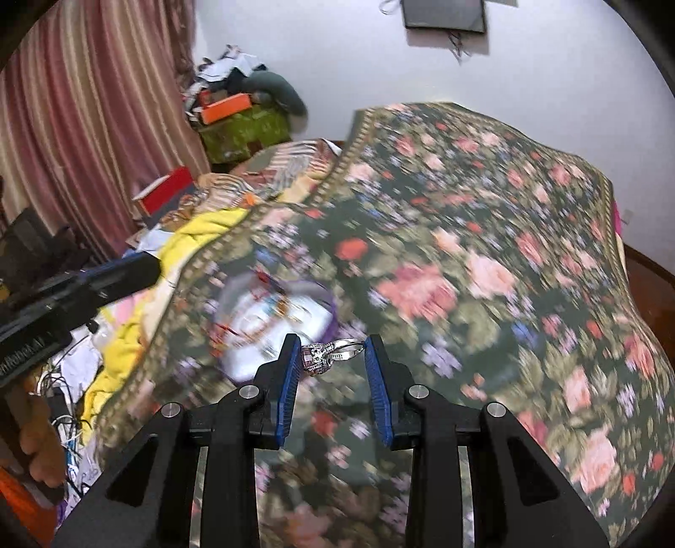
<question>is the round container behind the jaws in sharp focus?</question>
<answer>no, it's blurry</answer>
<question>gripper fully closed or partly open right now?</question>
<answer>partly open, holding a ring</answer>
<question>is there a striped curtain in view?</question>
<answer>yes, on the left</answer>
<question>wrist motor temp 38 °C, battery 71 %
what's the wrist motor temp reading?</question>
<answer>38 °C</answer>
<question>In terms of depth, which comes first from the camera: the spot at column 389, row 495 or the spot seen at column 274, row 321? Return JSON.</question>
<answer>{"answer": "spot at column 389, row 495"}</answer>
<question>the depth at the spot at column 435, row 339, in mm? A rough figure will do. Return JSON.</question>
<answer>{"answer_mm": 171}</answer>
